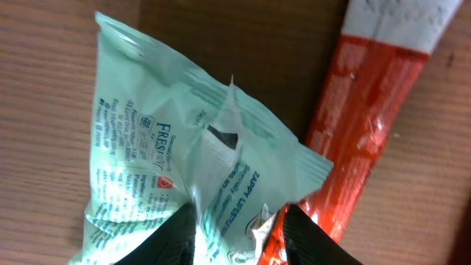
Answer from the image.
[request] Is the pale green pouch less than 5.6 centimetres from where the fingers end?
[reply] Yes.
